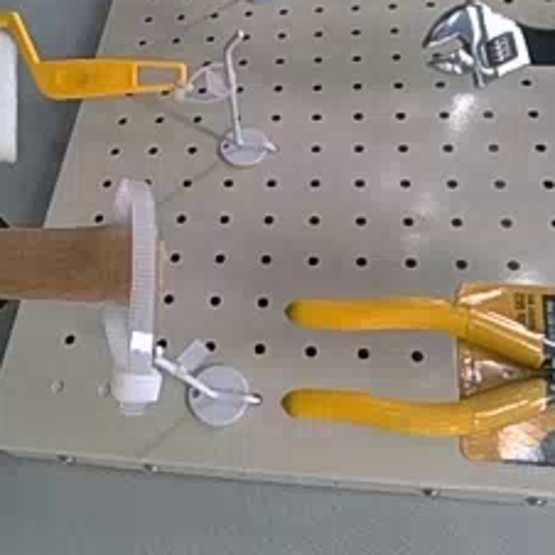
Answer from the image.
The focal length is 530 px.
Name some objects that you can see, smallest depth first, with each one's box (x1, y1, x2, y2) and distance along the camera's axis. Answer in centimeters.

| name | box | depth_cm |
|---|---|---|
| white metal hook | [155, 339, 263, 427] | 29.0 |
| white metal hook | [219, 29, 278, 167] | 37.0 |

